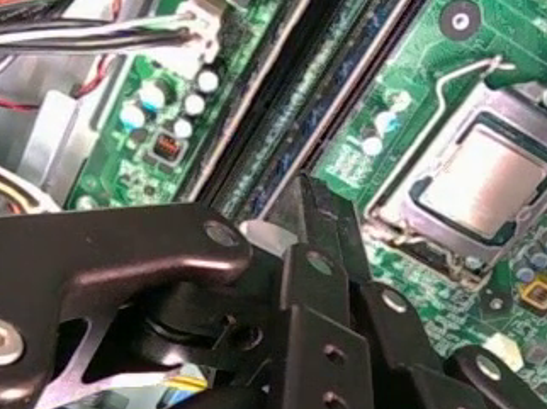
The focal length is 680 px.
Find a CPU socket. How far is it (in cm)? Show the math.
Pixel: (486, 165)
Edges: (432, 265), (536, 84)
Size in the image = √((536 − 432)² + (265 − 84)²) = 209 px
True size ≈ 7.1 cm
Depth = focal length × true size / size in the image = 680 × 7.1 / 209 = 23.1 cm
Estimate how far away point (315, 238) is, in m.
0.143
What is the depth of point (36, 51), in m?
0.161
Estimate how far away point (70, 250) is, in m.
0.095
